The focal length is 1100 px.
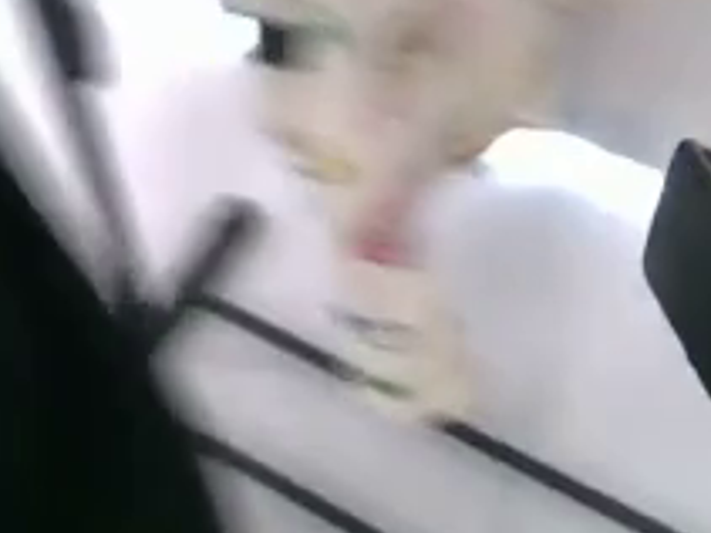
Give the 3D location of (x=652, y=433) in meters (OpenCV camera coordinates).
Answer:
(0.289, 0.166, 1.171)

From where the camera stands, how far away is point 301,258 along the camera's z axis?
1.25m

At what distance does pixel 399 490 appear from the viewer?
113.2cm

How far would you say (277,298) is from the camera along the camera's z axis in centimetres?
123.8

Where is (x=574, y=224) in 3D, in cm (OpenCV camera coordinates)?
(23.5, -4.8, 126.9)

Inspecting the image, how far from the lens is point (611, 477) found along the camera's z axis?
1.15 m

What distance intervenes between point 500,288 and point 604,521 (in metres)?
0.26

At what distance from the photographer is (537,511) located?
44.36 inches

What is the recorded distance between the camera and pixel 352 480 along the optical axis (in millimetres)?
1136

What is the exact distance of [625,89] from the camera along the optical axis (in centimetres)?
113.2

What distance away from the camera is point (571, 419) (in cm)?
117.9

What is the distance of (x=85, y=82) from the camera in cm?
82.0

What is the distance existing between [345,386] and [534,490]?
0.21 meters

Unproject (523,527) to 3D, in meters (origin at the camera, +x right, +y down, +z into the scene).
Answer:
(0.157, 0.253, 1.120)
